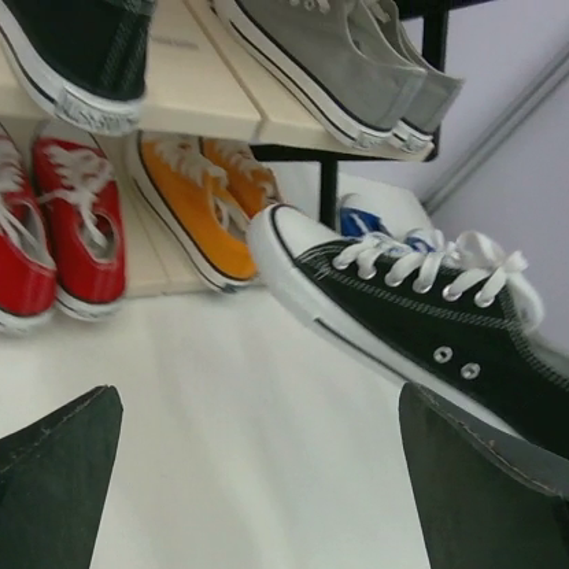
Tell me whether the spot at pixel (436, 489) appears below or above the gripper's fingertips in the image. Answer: Below.
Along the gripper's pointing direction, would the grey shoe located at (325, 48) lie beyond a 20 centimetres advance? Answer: Yes.
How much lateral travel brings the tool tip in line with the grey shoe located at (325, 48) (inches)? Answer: 2.1 inches right.
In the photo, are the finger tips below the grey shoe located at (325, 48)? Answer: Yes.
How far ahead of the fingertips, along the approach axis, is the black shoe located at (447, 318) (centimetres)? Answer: Approximately 11.5 centimetres.
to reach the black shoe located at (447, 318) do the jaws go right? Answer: Yes.
